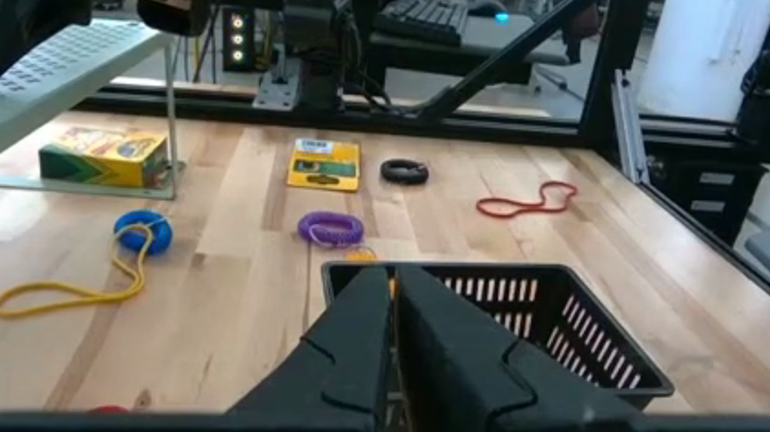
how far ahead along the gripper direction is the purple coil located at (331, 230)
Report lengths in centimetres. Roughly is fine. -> Roughly 36cm ahead of the tips.
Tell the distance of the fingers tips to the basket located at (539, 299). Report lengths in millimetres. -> Something like 293mm.
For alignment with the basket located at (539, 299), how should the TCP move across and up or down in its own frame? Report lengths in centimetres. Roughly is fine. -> It's 12cm right and 14cm down in the gripper's frame.
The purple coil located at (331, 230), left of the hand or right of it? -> left
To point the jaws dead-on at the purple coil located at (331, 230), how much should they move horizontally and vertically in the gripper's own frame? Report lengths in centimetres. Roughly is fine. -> Go 2cm left and 15cm down.
